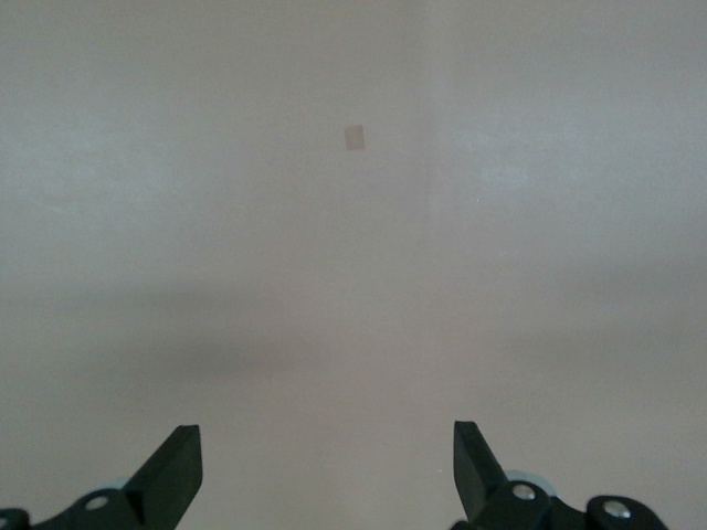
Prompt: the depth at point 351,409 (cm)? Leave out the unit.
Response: 59.1

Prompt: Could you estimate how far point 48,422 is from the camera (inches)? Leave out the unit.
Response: 23.0

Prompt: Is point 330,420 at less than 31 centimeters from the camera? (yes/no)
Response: no

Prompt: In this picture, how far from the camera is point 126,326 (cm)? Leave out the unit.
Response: 56.7

